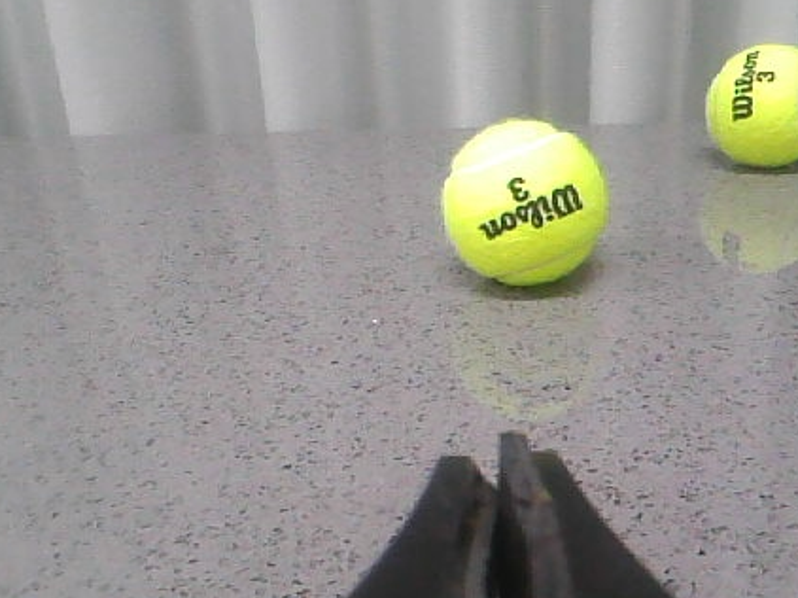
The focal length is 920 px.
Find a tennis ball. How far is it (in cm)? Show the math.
Pixel: (522, 195)
Edge pixels: (524, 120), (524, 284)
Size in the image = 284 − 120 = 164 px
Real size ≈ 6.5 cm
Distance from the camera = focal length × real size ÷ size in the image = 920 × 6.5 ÷ 164 = 36.5 cm
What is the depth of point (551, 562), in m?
0.090
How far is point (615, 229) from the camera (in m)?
0.441
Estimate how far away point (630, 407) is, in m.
0.293
